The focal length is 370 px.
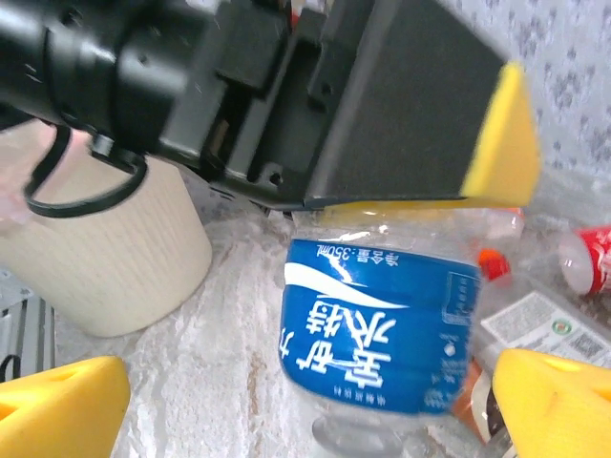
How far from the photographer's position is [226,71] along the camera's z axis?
8.8 centimetres

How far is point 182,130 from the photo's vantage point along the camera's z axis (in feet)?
0.287

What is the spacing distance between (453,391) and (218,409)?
317mm

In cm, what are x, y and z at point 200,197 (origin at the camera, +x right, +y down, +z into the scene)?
(-20.1, -6.1, 70.1)

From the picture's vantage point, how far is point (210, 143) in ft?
0.296

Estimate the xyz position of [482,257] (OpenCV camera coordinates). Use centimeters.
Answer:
(18.3, 2.9, 38.7)

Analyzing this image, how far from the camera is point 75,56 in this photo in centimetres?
11.0

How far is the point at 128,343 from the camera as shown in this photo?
471 millimetres

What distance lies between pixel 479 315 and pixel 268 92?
0.293 m

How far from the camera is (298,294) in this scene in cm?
11.6

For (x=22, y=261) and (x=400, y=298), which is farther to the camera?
(x=22, y=261)

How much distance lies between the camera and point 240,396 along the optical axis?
373mm

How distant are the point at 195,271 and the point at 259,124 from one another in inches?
17.92

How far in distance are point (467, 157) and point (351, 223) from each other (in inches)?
1.48

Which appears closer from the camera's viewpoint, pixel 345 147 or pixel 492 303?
pixel 345 147

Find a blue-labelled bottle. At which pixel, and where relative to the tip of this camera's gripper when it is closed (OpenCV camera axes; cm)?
[382, 330], offset (2.0, -0.7, 0.9)

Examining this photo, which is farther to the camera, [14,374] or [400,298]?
[14,374]

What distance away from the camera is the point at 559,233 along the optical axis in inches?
17.01
